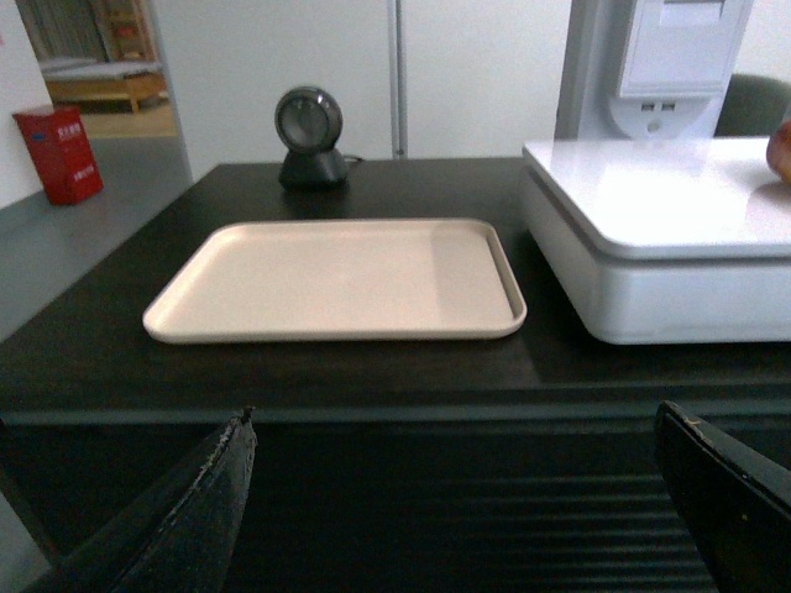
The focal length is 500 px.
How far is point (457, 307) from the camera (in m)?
0.416
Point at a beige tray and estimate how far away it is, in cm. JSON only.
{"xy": [339, 278], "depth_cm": 46.7}
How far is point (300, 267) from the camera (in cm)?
48.8
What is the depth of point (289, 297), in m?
0.440
